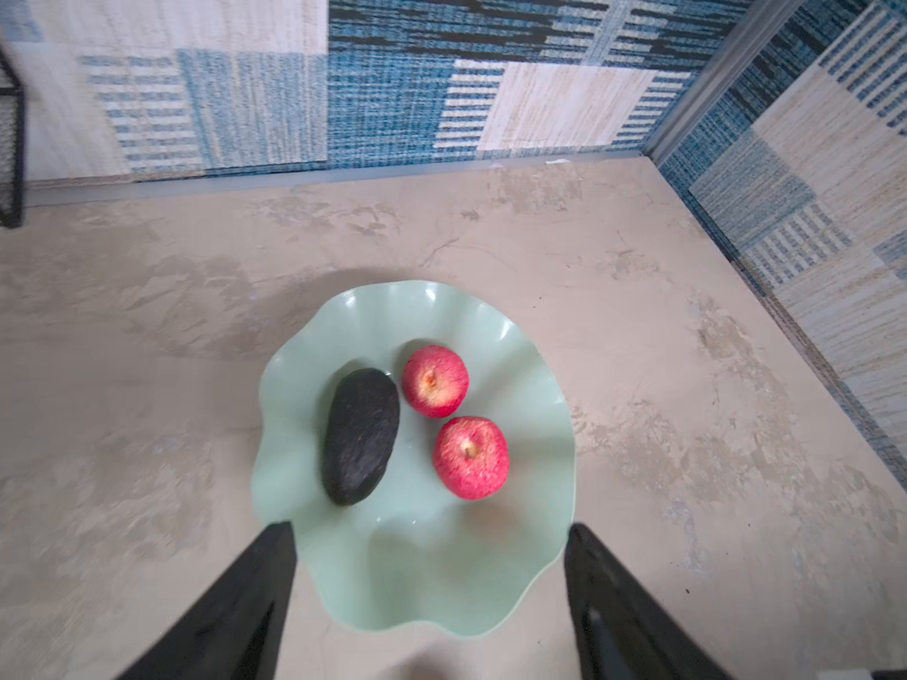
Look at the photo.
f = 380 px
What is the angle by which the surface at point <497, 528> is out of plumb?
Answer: Around 36 deg
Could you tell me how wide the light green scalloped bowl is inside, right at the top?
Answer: Around 21.0 cm
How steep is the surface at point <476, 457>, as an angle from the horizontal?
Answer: Around 16 deg
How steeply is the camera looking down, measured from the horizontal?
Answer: Around 57 deg
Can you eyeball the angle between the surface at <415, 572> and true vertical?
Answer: Around 34 deg
